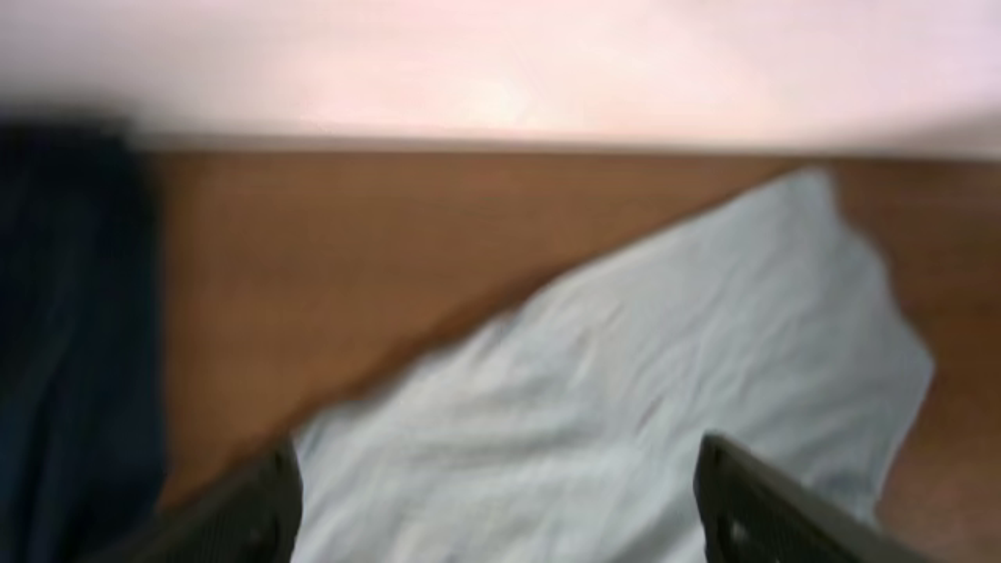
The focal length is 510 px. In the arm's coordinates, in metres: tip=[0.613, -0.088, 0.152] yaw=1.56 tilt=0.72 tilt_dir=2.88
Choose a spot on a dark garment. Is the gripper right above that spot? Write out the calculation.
Dark garment: at (82, 412)
Going straight down, the gripper lands at: (430, 427)
Error right in the image ≈ -0.131 m
Error up in the image ≈ 0.006 m
Image right, in the arm's axes = (cos(yaw), sin(yaw)) = (cos(1.56), sin(1.56)) = (0.011, 1.000)
Image up, in the arm's axes = (-sin(yaw), cos(yaw)) = (-1.000, 0.011)
Move = error right × image right + error up × image up = -0.131 × (0.011, 1.000) + 0.006 × (-1.000, 0.011) = (-0.007, -0.131) m
New position = tip + move = (0.613, -0.088) + (-0.007, -0.131) = (0.606, -0.219) m
Length of the move = √((-0.007)² + (-0.131)²) = 0.131 m
Lined up (within 0.02 m)? 0.131 ≥ 0.02, so no
